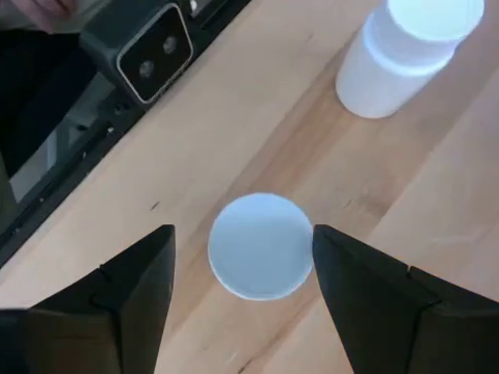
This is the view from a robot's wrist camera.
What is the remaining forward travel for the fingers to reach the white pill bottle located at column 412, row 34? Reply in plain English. The along-axis distance from the fingertips to the white pill bottle located at column 412, row 34 works out to 4.3 centimeters.
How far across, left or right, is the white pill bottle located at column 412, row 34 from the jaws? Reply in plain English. Measured left/right from the fingertips, the white pill bottle located at column 412, row 34 sits 6.2 centimeters to the right.
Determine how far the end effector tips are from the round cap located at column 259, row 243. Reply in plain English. Measured at the fingertips, my distance to the round cap located at column 259, row 243 is 0.3 centimeters.
